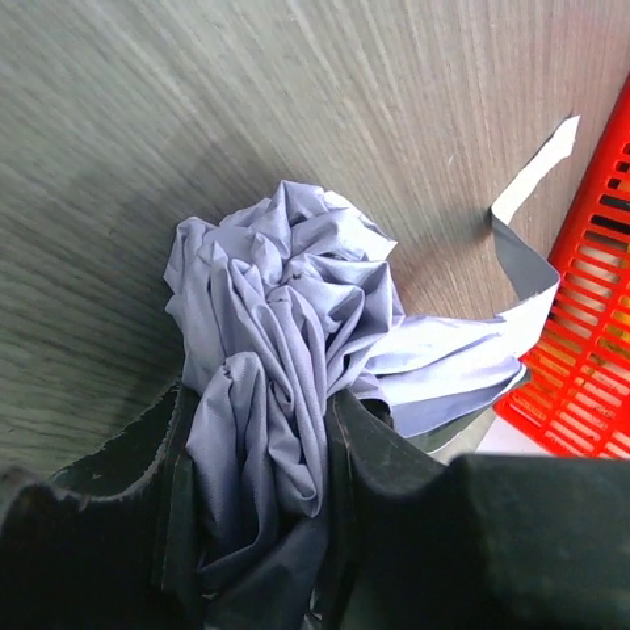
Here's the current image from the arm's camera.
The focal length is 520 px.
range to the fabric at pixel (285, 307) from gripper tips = 4.3 cm
